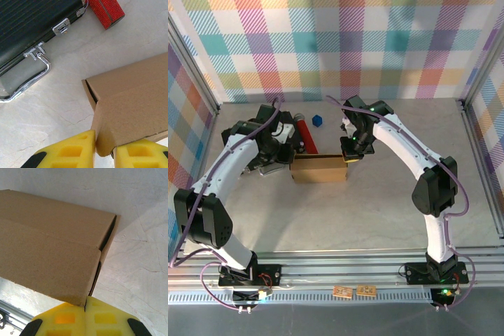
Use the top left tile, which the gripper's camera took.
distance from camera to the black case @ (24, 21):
6 inches
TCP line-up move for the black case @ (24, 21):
4 inches to the left, 3 inches up
